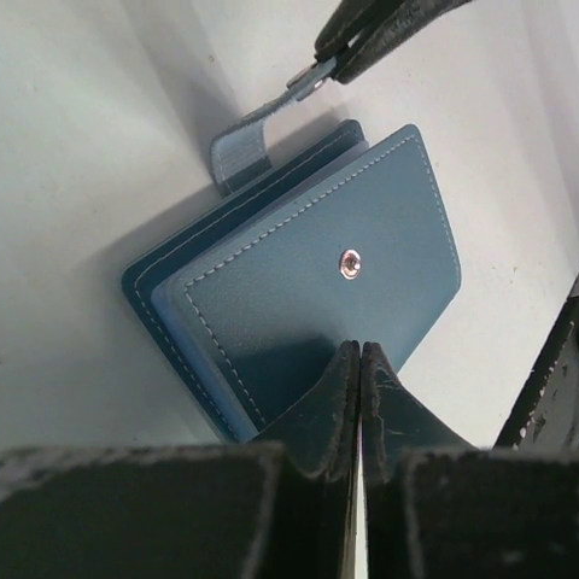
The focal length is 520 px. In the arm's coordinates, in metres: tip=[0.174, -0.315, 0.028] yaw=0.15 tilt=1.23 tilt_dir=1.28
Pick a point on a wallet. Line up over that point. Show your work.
Wallet: at (315, 265)
Where the gripper would land: (305, 354)
Gap right in the picture ≈ -0.018 m
Gap up in the picture ≈ 0.024 m
Picture right, in the arm's axes = (cos(yaw), sin(yaw)) = (cos(0.15), sin(0.15)) = (0.989, 0.149)
Picture up, in the arm's axes = (-sin(yaw), cos(yaw)) = (-0.149, 0.989)
Move = gap right * picture right + gap up * picture up = -0.018 * (0.989, 0.149) + 0.024 * (-0.149, 0.989) = (-0.021, 0.021) m
New position = tip + move = (0.174, -0.315) + (-0.021, 0.021) = (0.153, -0.294) m
Distance to move = sqrt((-0.021)^2 + 0.021^2) = 0.030 m
Lined up already (within 0.02 m)? 0.030 >= 0.02, so no
